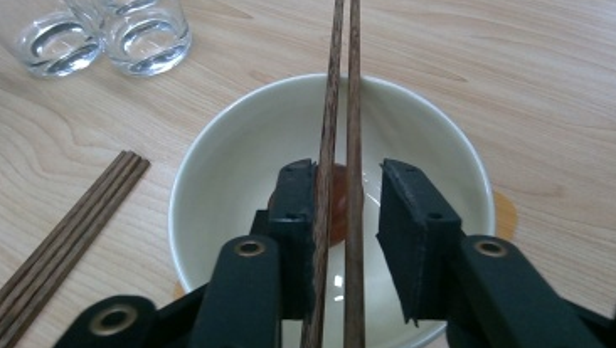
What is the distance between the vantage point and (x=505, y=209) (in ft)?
0.646

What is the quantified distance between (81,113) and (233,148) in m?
0.161

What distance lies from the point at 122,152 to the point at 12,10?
0.378ft

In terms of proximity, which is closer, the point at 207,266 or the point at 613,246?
the point at 207,266

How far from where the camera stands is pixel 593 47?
254mm

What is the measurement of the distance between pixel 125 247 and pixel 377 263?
140 millimetres

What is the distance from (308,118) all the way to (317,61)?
10.7cm

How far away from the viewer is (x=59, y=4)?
259 millimetres

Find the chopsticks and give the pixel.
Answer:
[354,74]

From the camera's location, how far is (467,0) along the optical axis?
0.290 m

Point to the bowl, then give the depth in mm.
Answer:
(238, 158), 171 mm

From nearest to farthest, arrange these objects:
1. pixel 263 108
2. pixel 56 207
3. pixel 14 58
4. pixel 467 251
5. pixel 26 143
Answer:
pixel 467 251
pixel 263 108
pixel 56 207
pixel 26 143
pixel 14 58

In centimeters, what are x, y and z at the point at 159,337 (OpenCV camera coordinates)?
(-2.5, 2.7, 6.1)

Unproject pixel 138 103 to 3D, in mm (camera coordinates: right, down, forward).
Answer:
(-121, -51, 262)

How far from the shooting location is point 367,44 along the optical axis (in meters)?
0.273

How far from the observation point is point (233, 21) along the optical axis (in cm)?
30.0

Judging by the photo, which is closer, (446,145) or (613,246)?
(446,145)

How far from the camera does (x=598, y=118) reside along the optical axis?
224 millimetres

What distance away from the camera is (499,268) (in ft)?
0.208
